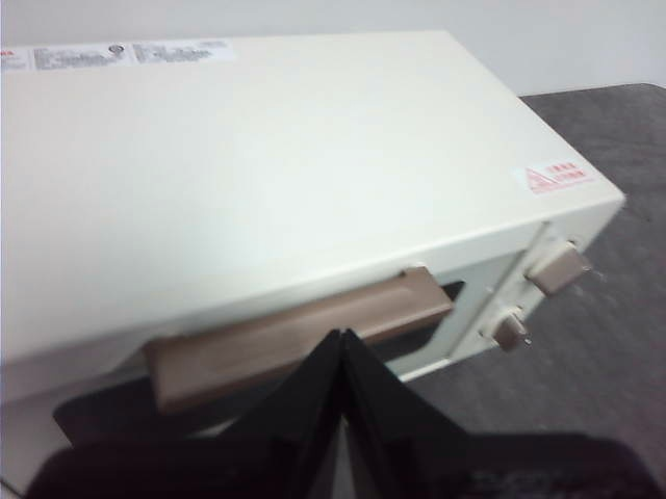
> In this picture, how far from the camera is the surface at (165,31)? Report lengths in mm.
Estimated at 484 mm.
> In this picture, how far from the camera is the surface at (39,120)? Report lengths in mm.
Estimated at 233 mm.
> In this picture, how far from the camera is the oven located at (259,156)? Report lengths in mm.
Estimated at 245 mm.
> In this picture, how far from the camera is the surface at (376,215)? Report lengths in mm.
Estimated at 231 mm.
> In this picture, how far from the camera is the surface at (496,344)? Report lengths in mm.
Estimated at 409 mm.
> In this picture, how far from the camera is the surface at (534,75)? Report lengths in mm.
Estimated at 763 mm.
